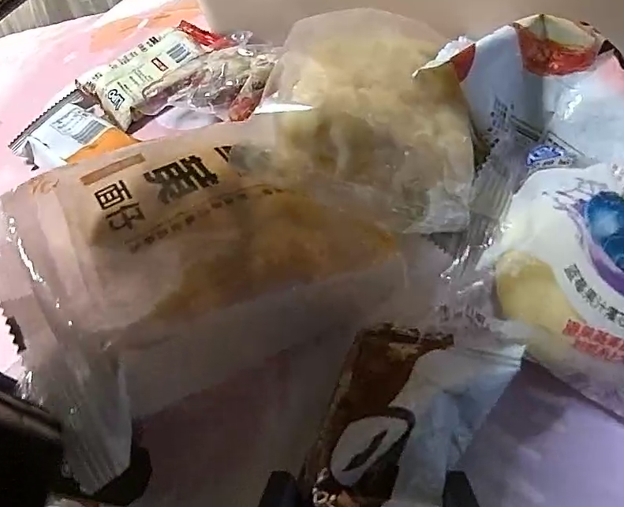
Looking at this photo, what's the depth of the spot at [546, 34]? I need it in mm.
Approx. 137 mm
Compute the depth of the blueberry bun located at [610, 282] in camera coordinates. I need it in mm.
Approx. 101 mm
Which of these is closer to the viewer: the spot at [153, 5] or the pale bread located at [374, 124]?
The pale bread located at [374, 124]
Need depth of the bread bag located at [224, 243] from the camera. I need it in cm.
Approx. 11.3 cm
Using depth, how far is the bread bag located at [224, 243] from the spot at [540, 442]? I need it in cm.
Approx. 10.2 cm
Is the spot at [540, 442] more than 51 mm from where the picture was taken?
Yes
